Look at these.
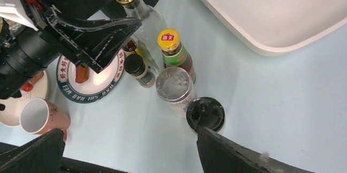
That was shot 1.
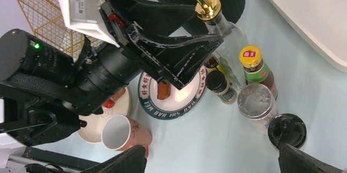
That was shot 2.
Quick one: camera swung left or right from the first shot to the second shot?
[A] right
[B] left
B
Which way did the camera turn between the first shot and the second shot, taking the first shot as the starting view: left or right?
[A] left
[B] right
A
